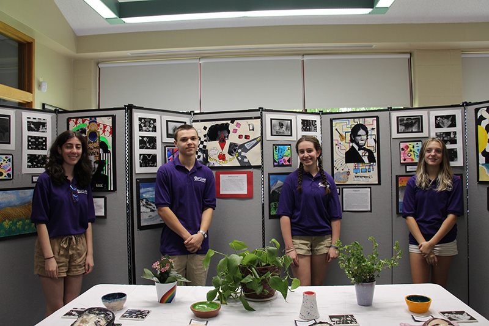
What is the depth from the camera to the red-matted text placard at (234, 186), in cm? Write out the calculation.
Opposite edges: (215, 184), (253, 184)
Physical size parallel to the image plane ≈ 35.2 cm
Size in pixels = 253 − 215 = 38 px
Focal length ≈ 320 px
Depth = focal length × physical size / size in pixels = 320 × 35.2 / 38 = 296.4 cm
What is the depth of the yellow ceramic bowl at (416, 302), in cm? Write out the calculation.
Opposite edges: (405, 300), (431, 300)
Physical size parallel to the image plane ≈ 11.2 cm
Size in pixels = 431 − 405 = 26 px
Depth = focal length × physical size / size in pixels = 320 × 11.2 / 26 = 137.8 cm
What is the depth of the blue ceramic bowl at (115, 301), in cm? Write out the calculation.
Opposite edges: (101, 298), (126, 298)
Physical size parallel to the image plane ≈ 11.3 cm
Size in pixels = 126 − 101 = 25 px
Depth = focal length × physical size / size in pixels = 320 × 11.3 / 25 = 144.6 cm
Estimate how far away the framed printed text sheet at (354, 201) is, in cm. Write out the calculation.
Opposite edges: (342, 199), (371, 199)
Physical size parallel to the image plane ≈ 28.0 cm
Size in pixels = 371 − 342 = 29 px
Depth = focal length × physical size / size in pixels = 320 × 28.0 / 29 = 309.0 cm
